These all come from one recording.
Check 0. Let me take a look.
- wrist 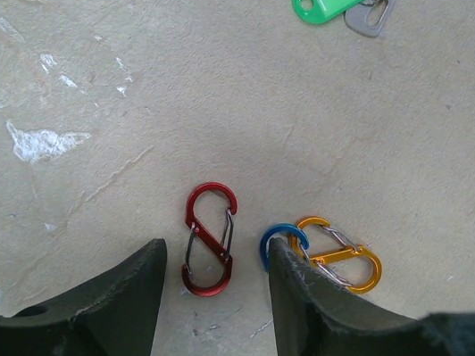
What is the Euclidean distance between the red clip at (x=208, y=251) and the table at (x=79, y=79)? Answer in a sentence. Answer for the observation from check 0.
The distance separating the red clip at (x=208, y=251) and the table at (x=79, y=79) is roughly 91 mm.
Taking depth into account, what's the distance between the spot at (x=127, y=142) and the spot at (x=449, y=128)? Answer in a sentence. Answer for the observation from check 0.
Measured in 3D, the distance from the spot at (x=127, y=142) to the spot at (x=449, y=128) is 158 mm.
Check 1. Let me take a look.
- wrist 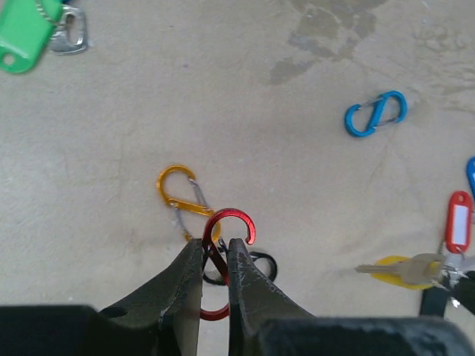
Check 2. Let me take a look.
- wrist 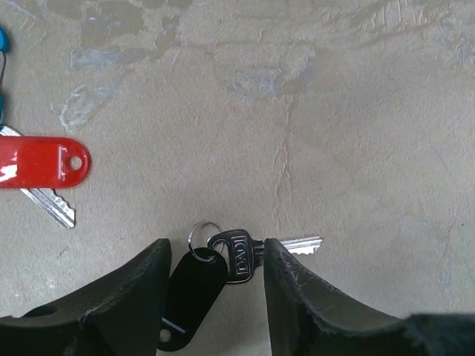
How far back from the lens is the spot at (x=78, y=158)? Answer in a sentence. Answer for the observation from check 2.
Seen from the camera, the spot at (x=78, y=158) lies at a depth of 149 mm.
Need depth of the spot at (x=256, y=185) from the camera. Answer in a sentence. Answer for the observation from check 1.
The distance between the camera and the spot at (x=256, y=185) comes out to 216 mm.
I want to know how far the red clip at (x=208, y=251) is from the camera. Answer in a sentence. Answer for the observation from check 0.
The camera is separated from the red clip at (x=208, y=251) by 156 mm.
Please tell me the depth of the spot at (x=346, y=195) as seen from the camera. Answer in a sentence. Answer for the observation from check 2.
The camera is separated from the spot at (x=346, y=195) by 165 mm.
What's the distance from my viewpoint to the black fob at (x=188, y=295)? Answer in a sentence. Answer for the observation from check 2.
The camera is separated from the black fob at (x=188, y=295) by 149 mm.
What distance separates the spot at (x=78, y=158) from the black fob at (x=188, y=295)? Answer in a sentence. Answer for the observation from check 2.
Going straight from the spot at (x=78, y=158) to the black fob at (x=188, y=295) covers 76 mm.
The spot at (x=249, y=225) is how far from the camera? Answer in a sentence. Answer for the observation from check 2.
The spot at (x=249, y=225) lies at roughly 158 mm from the camera.
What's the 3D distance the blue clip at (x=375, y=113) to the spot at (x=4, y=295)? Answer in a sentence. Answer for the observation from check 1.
The real-world distance between the blue clip at (x=375, y=113) and the spot at (x=4, y=295) is approximately 245 mm.
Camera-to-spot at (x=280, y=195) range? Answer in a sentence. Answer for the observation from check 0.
The camera depth at the spot at (x=280, y=195) is 161 mm.
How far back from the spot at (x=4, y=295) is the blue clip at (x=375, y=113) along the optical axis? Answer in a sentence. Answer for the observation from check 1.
The extra depth of the blue clip at (x=375, y=113) over the spot at (x=4, y=295) is 65 mm.
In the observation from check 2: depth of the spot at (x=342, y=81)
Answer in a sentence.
Relative to the camera, the spot at (x=342, y=81) sits at a depth of 169 mm.
